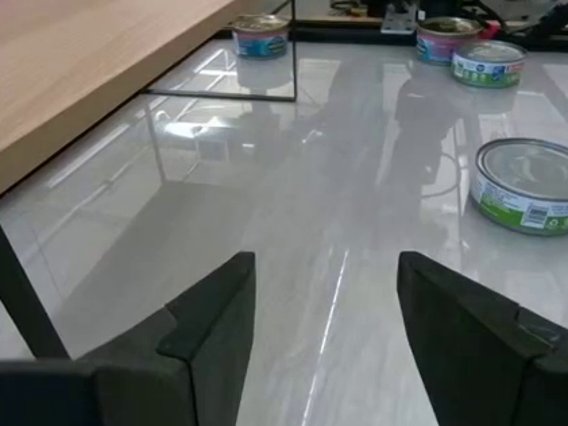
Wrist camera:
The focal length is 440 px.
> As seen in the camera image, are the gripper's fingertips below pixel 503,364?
No.
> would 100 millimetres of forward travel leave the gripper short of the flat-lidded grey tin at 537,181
Yes
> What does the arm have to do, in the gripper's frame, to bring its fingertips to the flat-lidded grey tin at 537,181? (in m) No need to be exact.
Move 0.17 metres right, 0.04 metres down and 0.20 metres forward.
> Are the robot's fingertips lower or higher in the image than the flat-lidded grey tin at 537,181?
The robot's fingertips are lower in the image.
